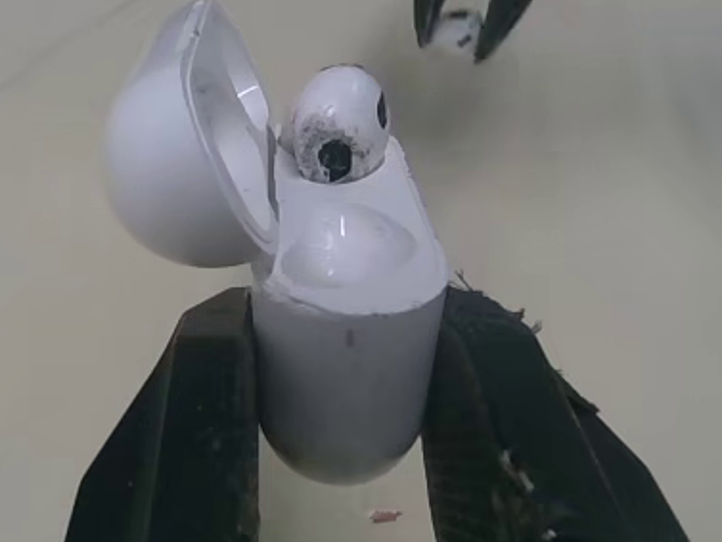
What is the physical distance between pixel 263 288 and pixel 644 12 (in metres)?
0.393

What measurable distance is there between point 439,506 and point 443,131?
240mm

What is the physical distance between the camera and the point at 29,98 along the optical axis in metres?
0.327

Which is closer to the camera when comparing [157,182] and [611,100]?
[157,182]

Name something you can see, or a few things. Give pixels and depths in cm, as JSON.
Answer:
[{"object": "earbud case", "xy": [345, 272], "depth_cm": 7.4}]

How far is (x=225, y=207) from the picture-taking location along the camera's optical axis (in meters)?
0.073

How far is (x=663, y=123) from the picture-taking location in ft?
1.046

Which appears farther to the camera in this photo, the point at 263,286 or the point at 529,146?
the point at 529,146

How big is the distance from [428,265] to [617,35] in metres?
0.349

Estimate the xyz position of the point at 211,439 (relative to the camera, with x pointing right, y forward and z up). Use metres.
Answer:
(-0.013, 0.063, -0.014)

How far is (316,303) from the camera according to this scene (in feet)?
0.236

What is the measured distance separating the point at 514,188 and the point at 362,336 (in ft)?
0.701

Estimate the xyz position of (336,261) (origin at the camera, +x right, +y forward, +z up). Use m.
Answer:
(-0.003, 0.075, 0.001)

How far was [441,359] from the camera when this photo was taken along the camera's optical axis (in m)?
0.080

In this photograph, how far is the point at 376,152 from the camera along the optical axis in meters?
0.087

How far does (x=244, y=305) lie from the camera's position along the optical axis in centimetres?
8.2

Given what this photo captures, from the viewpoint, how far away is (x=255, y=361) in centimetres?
7.9

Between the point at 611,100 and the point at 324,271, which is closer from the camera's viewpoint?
the point at 324,271
